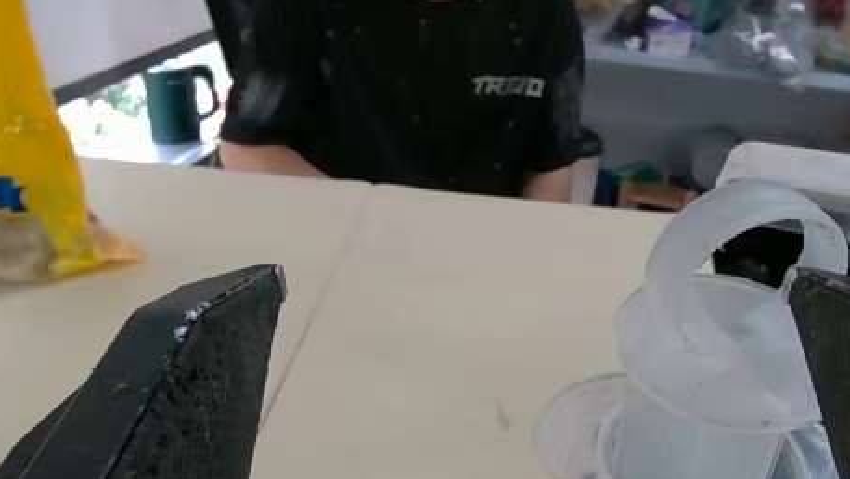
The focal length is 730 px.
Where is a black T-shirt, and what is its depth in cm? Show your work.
Pixel: (418, 28)
Endpoints: (251, 33), (582, 66)
Size in the image = √((582 - 251)² + (66 - 33)²) = 333 px
True size ≈ 43.0 cm
Distance = focal length × true size / size in the image = 730 × 43.0 / 333 = 94.3 cm
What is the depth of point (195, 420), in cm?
7.2
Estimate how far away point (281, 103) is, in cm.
93.0
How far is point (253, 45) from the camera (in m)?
0.928
